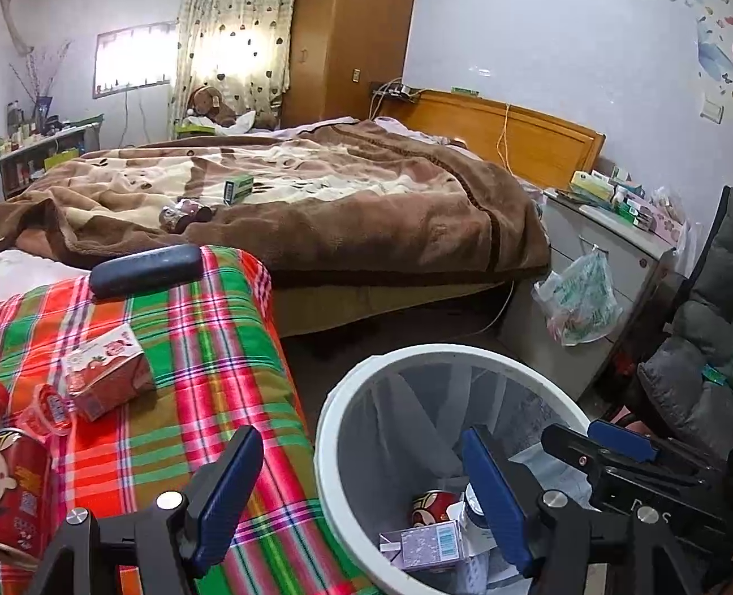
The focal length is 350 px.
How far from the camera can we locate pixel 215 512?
66 mm

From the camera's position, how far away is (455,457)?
1.187ft

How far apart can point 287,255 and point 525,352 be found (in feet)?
2.807

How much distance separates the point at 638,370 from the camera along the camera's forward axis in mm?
449

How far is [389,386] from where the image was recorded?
290 millimetres

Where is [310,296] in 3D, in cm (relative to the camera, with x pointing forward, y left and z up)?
(70.0, 11.2, 0.3)

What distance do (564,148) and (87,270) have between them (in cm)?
151.1

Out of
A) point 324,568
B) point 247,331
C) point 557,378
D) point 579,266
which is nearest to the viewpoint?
point 324,568

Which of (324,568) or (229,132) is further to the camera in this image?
(229,132)

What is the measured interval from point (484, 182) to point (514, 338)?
0.532 meters

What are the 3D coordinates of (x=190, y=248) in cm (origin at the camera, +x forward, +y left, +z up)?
(38.2, 21.1, 6.4)

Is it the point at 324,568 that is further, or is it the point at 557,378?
the point at 557,378

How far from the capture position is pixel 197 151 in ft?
4.167

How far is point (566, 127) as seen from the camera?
109.1 cm

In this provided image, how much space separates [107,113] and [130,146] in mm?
348

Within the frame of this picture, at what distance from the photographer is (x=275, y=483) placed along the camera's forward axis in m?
0.185

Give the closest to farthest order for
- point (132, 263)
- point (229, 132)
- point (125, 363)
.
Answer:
1. point (125, 363)
2. point (132, 263)
3. point (229, 132)

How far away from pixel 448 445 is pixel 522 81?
5.304 ft

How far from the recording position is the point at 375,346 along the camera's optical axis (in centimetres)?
104.8

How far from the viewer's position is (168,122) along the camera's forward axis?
78.51 inches

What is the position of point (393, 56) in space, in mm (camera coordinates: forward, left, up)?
(1865, -176, 1579)

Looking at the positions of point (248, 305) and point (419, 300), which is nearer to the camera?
point (248, 305)

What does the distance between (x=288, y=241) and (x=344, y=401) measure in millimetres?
455
